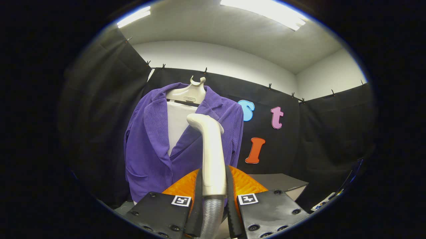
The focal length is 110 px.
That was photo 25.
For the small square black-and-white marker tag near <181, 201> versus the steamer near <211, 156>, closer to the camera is the small square black-and-white marker tag.
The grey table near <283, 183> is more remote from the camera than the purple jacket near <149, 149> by 21.5cm.
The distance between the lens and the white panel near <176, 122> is 35.4cm.
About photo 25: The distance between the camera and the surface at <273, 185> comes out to 49.4cm.
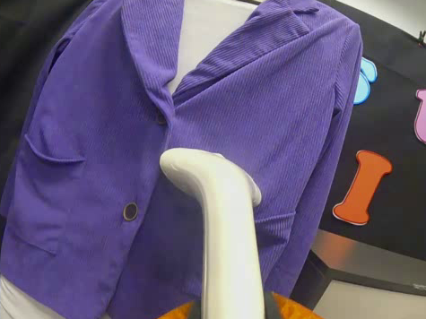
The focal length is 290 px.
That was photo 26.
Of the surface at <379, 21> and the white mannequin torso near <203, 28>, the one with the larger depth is the surface at <379, 21>.
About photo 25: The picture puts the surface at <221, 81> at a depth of 117.5cm.
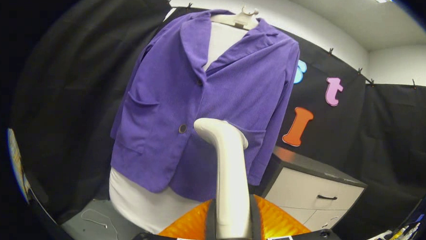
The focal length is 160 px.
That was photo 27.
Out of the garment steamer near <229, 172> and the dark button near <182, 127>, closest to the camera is the garment steamer.
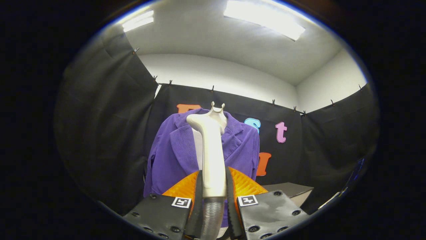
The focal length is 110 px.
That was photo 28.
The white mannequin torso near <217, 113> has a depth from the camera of 48.3cm.
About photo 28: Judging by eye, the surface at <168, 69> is 189.1cm from the camera.
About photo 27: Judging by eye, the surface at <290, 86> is 39.9cm from the camera.
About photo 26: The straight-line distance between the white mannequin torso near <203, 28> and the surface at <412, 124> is 104.2cm.
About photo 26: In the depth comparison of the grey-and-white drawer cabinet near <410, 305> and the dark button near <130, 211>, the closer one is the dark button.
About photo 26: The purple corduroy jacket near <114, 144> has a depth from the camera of 34.3cm.
